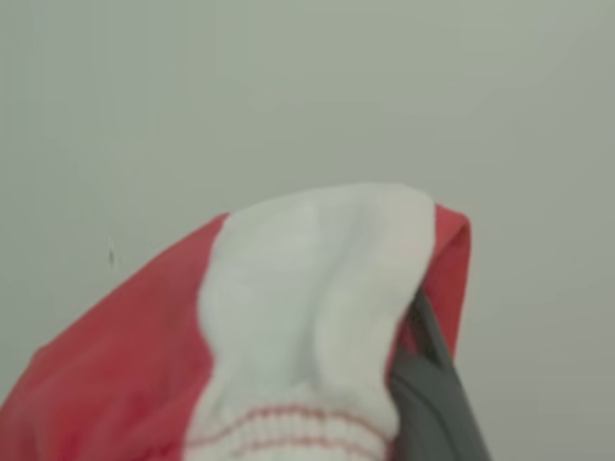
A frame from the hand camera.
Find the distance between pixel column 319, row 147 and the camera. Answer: I'd estimate 46.1 cm.
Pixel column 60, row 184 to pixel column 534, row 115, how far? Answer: Somewhere around 35.8 cm.
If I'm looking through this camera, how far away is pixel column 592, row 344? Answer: Depth: 44.4 cm.
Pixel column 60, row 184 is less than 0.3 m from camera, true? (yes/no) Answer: no
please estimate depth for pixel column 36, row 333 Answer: Maybe 47.9 cm.
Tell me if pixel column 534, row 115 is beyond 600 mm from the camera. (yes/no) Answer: no
